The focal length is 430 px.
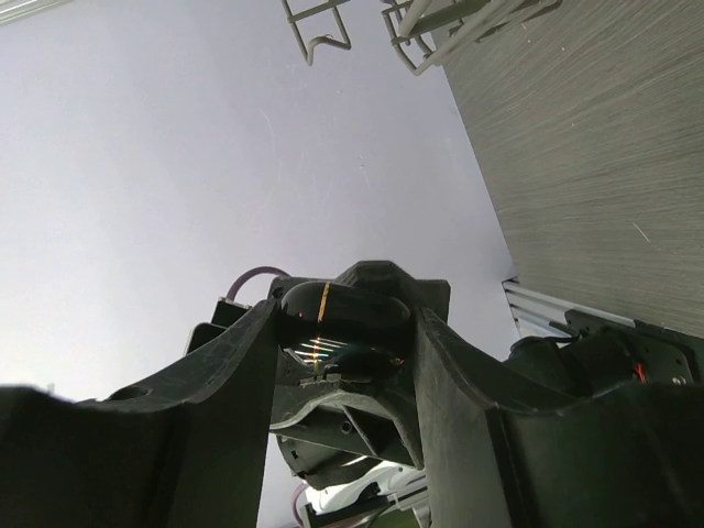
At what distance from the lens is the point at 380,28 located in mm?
737

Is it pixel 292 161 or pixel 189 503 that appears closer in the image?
pixel 189 503

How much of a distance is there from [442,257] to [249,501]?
27.73 inches

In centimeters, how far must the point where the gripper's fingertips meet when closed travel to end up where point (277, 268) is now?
61.4

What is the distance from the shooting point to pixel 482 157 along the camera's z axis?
2.188ft

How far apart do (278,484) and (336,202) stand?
51.4 centimetres

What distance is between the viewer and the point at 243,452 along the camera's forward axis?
9.4 cm

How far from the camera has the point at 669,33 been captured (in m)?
0.295

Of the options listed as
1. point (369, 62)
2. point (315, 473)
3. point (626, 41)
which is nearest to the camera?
point (315, 473)

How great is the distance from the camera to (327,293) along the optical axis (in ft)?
0.439

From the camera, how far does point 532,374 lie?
454 millimetres

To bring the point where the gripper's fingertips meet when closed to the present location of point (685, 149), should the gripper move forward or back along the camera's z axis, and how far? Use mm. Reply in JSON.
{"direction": "forward", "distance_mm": 167}

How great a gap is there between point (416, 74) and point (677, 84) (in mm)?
187

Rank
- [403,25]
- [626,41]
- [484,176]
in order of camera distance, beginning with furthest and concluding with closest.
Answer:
[484,176] → [626,41] → [403,25]

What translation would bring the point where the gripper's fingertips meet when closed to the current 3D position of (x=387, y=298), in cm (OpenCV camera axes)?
(1.3, -0.7, -1.4)

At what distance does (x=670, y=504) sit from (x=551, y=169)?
52.3 cm

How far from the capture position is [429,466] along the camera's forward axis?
109 mm

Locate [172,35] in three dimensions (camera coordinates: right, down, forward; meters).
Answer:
(-0.302, -0.378, 0.709)

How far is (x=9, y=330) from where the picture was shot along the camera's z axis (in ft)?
2.354

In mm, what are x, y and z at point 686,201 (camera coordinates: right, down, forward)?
(260, -48, 333)

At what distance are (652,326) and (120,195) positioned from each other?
2.532 ft

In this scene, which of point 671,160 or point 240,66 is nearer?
point 671,160

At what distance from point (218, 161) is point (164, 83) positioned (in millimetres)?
155

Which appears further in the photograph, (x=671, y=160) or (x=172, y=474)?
(x=671, y=160)

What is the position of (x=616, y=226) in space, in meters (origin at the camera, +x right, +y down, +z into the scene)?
(0.262, -0.037, 0.425)

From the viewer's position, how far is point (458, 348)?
0.101m

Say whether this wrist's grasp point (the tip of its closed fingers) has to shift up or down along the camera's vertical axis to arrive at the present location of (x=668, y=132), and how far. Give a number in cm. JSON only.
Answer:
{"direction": "up", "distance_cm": 11.8}
